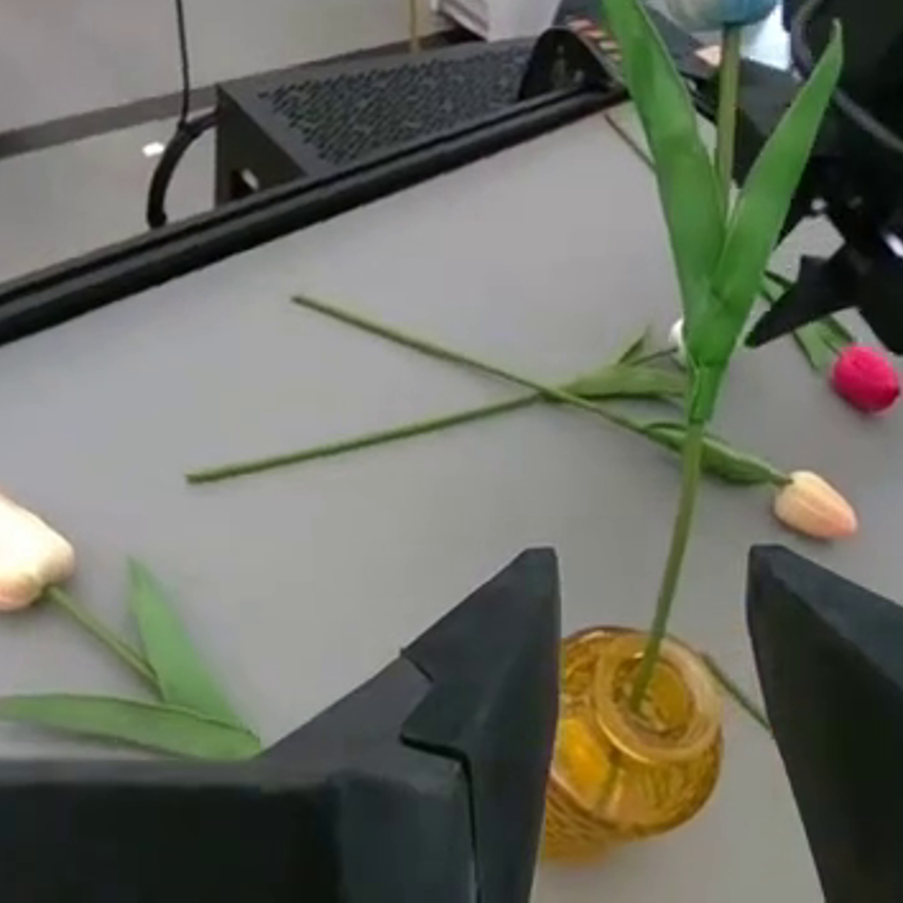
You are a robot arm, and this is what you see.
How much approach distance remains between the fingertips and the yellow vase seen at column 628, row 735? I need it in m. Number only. 0.120
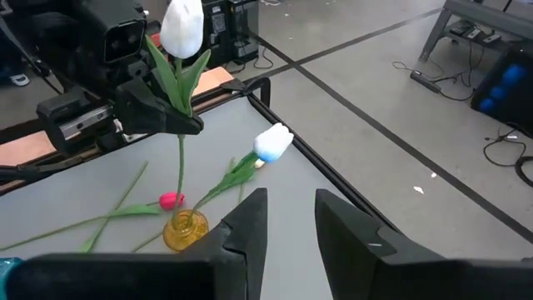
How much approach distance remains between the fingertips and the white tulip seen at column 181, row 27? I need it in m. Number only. 0.120
